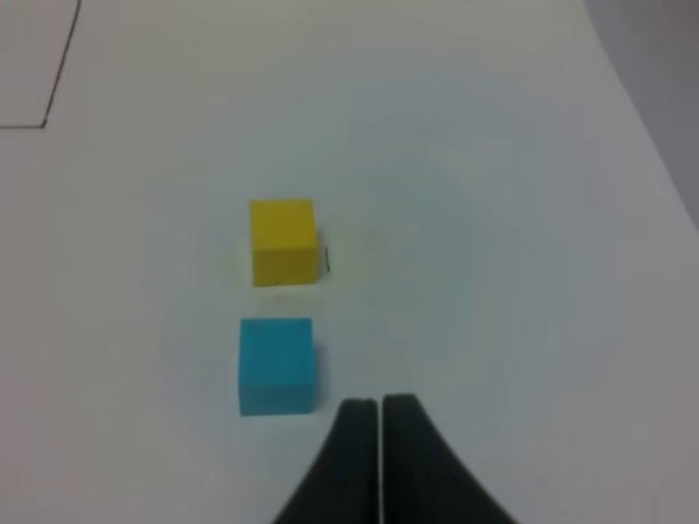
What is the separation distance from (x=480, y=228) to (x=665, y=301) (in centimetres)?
12.6

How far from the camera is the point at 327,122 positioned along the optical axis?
514 millimetres

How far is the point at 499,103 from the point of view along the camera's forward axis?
0.546m

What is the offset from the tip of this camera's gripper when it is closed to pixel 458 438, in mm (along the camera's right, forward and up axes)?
(56, 239, -63)

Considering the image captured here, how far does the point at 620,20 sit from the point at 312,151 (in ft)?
1.051

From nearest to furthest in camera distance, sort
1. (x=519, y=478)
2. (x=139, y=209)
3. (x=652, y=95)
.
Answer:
1. (x=519, y=478)
2. (x=139, y=209)
3. (x=652, y=95)

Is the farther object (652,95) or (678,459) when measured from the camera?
(652,95)

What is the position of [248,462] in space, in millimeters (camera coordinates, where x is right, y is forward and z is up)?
(-51, 342, -102)

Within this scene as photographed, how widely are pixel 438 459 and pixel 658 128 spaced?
0.518m

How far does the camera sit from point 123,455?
0.340 m

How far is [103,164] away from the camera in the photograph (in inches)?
18.32

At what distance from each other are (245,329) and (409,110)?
0.864ft

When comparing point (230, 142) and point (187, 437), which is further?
point (230, 142)

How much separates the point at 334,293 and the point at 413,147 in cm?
15.2

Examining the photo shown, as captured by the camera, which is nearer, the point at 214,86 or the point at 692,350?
the point at 692,350

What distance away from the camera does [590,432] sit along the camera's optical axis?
1.203 feet

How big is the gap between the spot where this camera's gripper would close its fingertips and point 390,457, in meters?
0.023

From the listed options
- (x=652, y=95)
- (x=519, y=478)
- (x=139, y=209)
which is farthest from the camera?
(x=652, y=95)

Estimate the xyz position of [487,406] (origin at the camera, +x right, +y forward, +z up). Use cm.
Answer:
(7.9, 37.2, -7.9)

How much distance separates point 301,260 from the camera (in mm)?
396

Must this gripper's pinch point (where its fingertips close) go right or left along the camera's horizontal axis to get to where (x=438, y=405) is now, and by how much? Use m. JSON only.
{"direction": "right", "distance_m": 0.047}

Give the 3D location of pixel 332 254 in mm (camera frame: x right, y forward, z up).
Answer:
(-10, 433, 8)

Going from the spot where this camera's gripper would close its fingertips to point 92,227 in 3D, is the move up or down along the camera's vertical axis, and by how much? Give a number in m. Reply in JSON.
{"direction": "up", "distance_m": 0.056}

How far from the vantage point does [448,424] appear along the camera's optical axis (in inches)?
14.32

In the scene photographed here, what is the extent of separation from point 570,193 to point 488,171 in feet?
0.200

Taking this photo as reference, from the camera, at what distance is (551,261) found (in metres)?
0.443

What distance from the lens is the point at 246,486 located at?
0.335 meters
